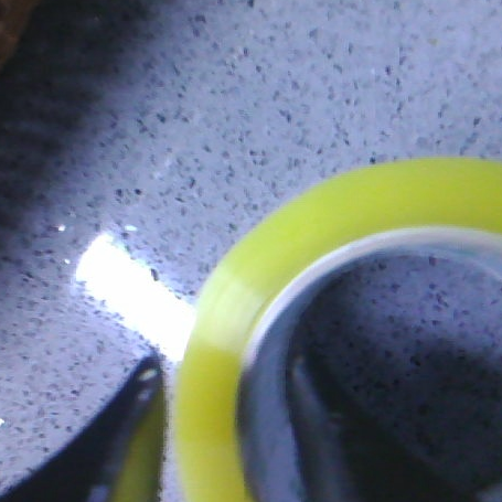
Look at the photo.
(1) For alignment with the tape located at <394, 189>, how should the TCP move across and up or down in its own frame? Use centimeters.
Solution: Right by 3.9 centimeters / up by 4.0 centimeters
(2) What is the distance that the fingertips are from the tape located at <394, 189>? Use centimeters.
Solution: Around 6.0 centimeters
